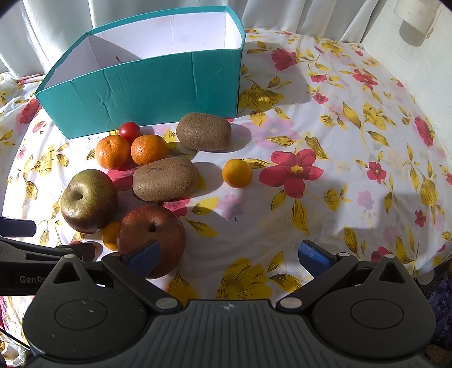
The breadth of the small orange fruit @ column 237, row 171 is about 32 millimetres.
Of the small orange fruit @ column 237, row 171 and the red apple @ column 152, row 221, the one with the larger depth is the small orange fruit.
Judging by eye, the teal box is 190 millimetres from the camera.
